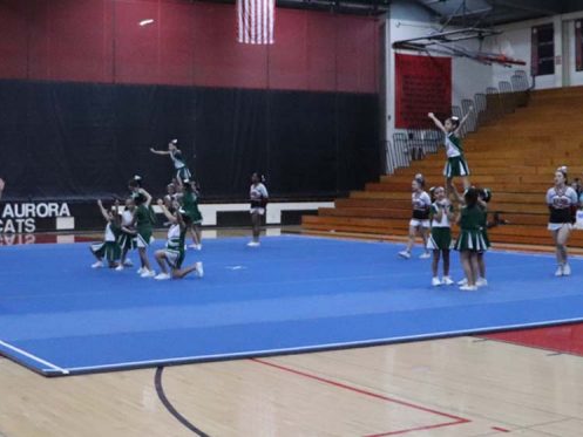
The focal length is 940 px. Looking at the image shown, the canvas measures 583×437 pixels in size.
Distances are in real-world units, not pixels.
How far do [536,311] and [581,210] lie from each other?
1319 centimetres

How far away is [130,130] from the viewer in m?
32.4

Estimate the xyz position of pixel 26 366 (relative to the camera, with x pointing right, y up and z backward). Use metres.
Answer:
(-2.51, -1.40, -8.92)

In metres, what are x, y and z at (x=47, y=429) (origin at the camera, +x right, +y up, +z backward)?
(-1.74, -1.50, -6.70)

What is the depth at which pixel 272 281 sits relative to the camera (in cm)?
1614

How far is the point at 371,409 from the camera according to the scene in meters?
7.30

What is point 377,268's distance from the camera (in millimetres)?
18362

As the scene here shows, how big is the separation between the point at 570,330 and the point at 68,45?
2400cm

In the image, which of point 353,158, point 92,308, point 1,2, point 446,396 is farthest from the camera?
point 353,158

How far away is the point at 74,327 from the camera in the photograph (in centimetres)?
1117

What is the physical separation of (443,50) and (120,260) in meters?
22.7

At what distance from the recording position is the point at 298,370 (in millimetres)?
8773

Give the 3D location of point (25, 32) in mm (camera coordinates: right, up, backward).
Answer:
(-8666, 6070, -30650)

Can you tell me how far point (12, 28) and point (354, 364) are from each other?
80.7 ft

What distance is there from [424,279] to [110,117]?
18398mm

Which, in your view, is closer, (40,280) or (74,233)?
(40,280)

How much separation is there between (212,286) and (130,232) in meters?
2.94

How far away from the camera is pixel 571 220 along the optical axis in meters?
16.9

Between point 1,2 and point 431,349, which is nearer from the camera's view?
point 431,349

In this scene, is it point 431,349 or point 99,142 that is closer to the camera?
point 431,349

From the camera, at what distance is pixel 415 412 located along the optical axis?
23.5 ft

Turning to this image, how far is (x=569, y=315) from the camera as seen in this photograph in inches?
478

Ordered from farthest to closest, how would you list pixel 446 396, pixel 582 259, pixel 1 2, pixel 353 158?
pixel 353 158 > pixel 1 2 > pixel 582 259 > pixel 446 396
